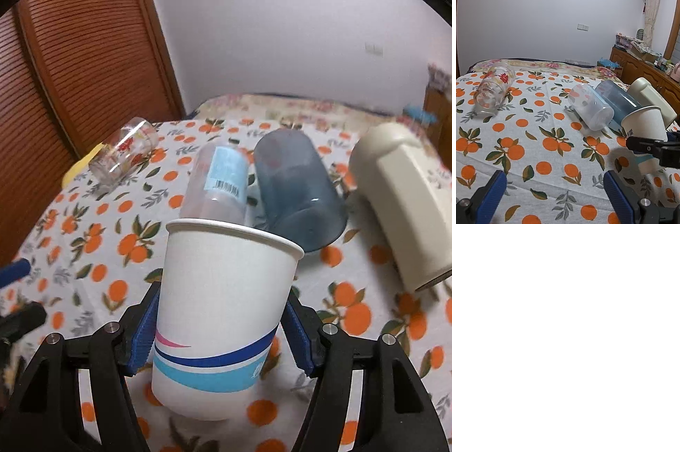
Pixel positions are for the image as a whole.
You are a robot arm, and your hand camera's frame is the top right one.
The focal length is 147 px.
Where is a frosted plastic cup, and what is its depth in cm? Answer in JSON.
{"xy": [590, 107], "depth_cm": 24.1}
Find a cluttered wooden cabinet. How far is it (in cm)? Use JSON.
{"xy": [652, 75], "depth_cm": 132.3}
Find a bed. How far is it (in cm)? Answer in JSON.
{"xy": [547, 65], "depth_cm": 126.1}
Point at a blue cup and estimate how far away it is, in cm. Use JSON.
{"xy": [619, 103], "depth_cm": 26.0}
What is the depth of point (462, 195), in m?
0.136
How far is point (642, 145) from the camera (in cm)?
15.9
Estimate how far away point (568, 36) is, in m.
1.777
